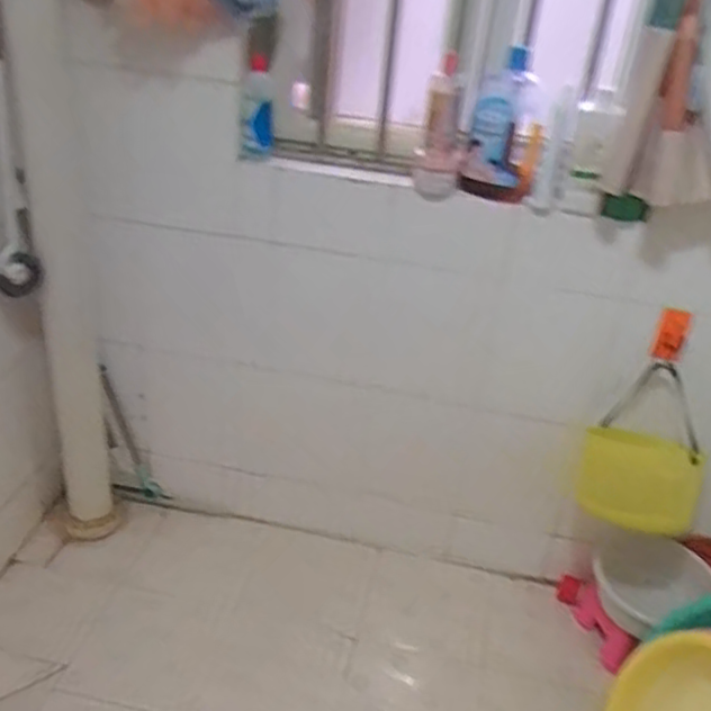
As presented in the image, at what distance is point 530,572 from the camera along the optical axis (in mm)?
1931

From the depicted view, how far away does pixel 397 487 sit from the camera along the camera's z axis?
77.63 inches

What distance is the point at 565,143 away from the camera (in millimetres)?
1440

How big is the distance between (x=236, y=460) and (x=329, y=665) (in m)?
0.560

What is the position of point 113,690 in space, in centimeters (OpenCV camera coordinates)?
(-51.9, 71.7, 161.8)

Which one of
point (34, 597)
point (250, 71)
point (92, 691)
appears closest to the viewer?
point (250, 71)

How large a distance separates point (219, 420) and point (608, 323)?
966 mm

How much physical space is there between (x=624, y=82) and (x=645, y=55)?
154 millimetres

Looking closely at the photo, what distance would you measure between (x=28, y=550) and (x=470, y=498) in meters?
1.136

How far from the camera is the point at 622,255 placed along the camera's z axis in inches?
59.92

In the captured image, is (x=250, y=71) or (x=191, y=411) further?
(x=191, y=411)

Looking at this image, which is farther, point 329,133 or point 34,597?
point 34,597

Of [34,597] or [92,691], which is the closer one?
[92,691]

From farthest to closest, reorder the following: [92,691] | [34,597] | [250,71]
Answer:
[34,597] → [92,691] → [250,71]

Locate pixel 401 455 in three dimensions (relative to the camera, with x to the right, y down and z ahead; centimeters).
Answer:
(11.7, 25.6, 194.0)

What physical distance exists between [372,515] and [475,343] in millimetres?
561

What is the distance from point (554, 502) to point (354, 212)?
88.1 cm

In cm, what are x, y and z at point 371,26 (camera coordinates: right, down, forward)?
(3.1, -63.1, 144.9)

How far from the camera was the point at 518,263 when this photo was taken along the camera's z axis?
5.289 ft

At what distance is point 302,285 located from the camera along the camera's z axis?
1.721 meters

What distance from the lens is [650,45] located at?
122.9cm

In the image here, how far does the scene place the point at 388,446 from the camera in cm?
193.4

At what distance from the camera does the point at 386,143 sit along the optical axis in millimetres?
1595
